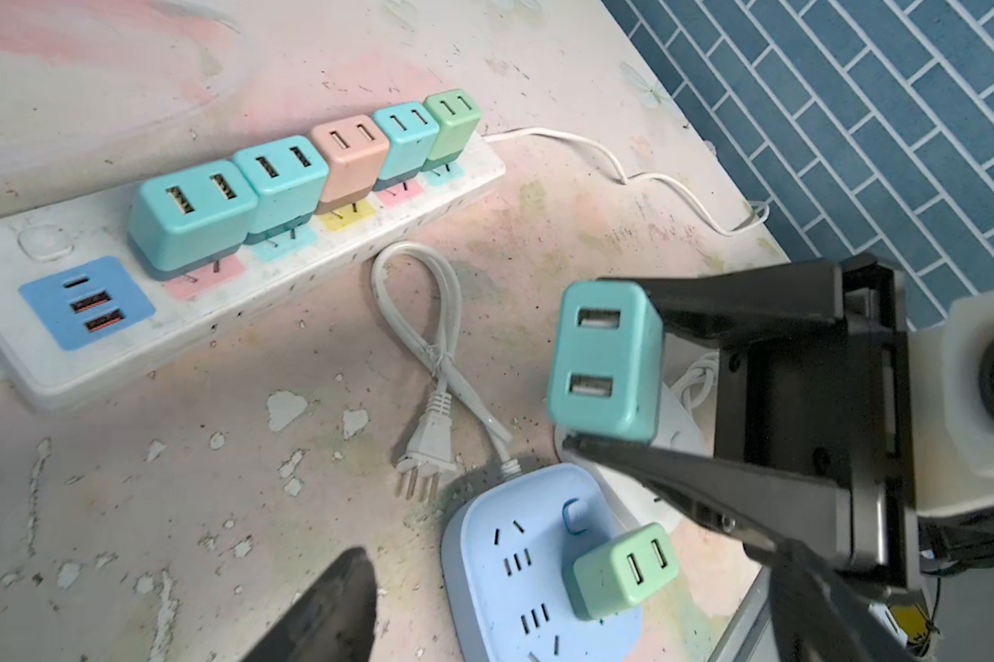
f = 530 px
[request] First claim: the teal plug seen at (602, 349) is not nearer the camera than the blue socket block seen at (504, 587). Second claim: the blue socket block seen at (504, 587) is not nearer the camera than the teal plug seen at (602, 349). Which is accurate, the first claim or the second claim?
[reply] the second claim
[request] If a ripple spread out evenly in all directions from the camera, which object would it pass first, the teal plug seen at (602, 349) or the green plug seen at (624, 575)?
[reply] the teal plug
